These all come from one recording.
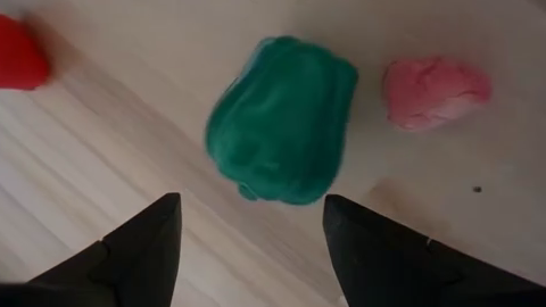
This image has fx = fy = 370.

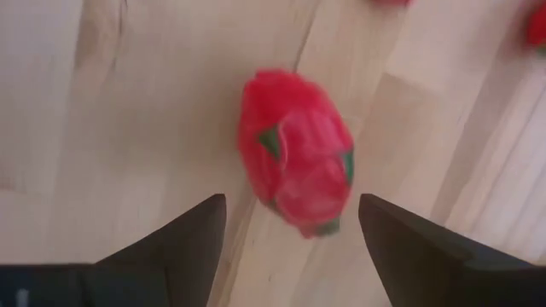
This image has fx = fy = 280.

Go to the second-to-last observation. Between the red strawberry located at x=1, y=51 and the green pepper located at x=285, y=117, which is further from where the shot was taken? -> The red strawberry.
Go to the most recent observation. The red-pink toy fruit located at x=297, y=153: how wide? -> 4.4 centimeters.
